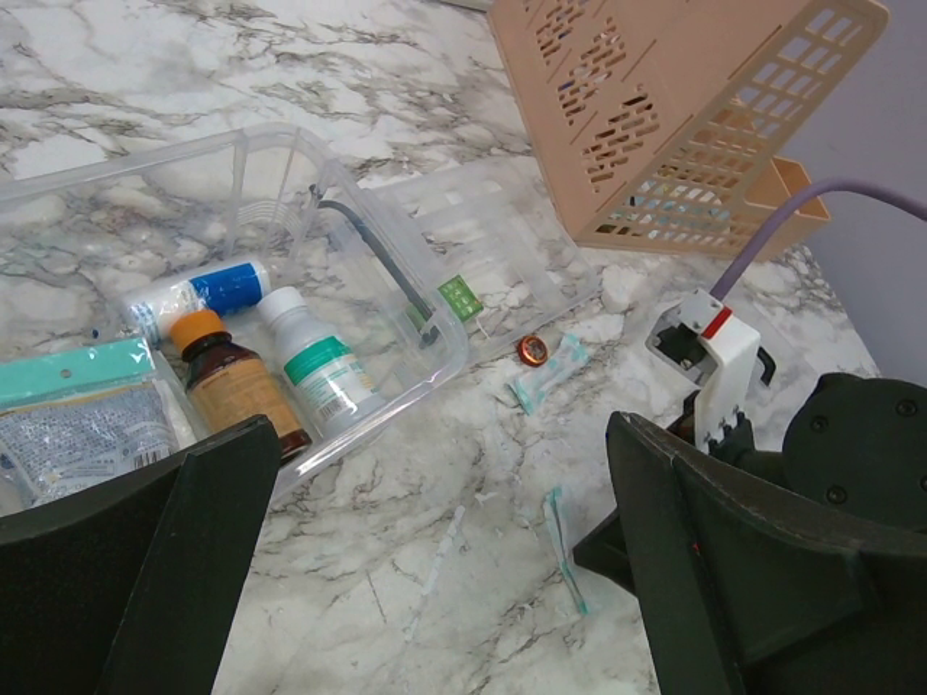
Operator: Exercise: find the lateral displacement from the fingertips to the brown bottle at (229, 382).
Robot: left by 12.1 cm
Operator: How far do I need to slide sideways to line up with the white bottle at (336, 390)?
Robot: left by 6.9 cm
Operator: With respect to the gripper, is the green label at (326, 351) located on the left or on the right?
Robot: left
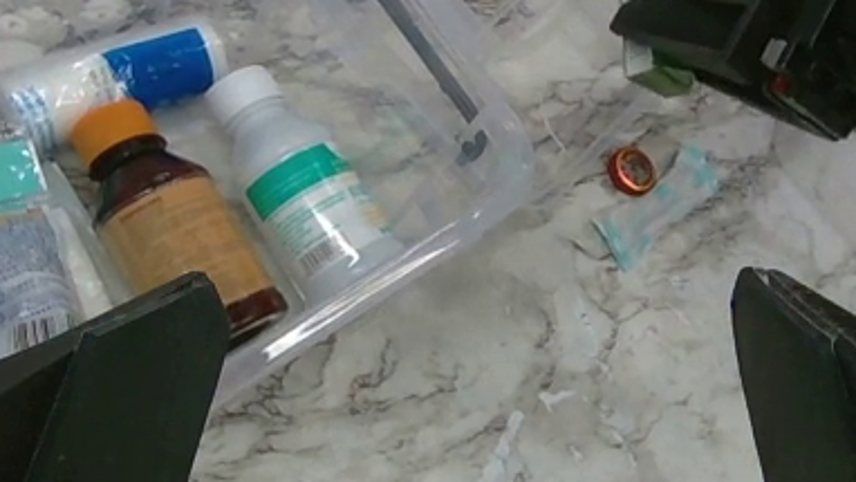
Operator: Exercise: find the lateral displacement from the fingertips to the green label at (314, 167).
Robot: left by 6.9 cm
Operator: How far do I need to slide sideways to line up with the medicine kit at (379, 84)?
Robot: left by 5.7 cm
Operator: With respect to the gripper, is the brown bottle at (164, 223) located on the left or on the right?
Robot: left
